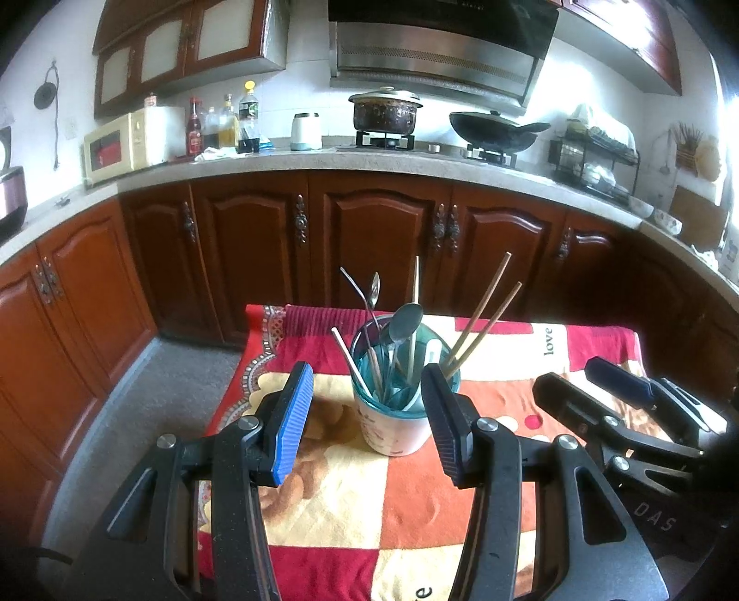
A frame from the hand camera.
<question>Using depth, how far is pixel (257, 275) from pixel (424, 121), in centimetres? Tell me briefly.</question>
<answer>My estimate is 96.3 centimetres.</answer>
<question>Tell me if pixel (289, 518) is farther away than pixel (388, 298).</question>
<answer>No.</answer>
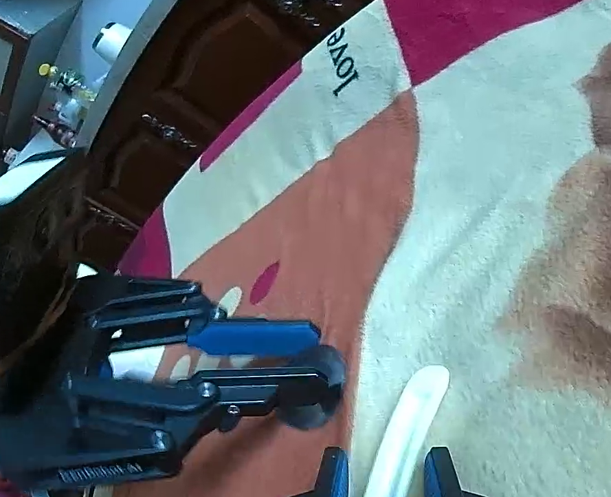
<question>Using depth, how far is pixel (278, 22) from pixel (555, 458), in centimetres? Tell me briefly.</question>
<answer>My estimate is 76.0 centimetres.</answer>
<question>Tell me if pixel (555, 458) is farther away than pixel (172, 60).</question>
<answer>No.</answer>
